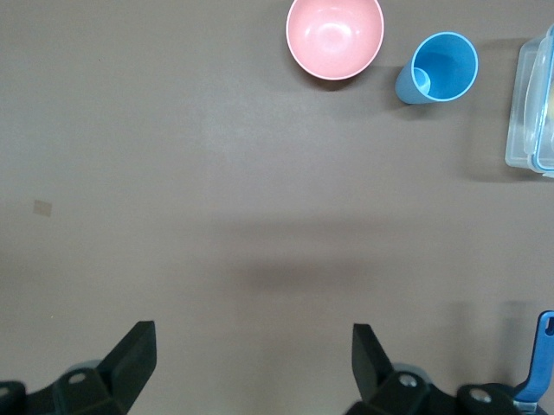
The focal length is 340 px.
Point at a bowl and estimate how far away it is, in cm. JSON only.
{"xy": [333, 35], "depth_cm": 50.2}
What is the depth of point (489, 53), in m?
0.516
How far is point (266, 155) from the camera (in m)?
0.541
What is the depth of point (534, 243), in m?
0.556
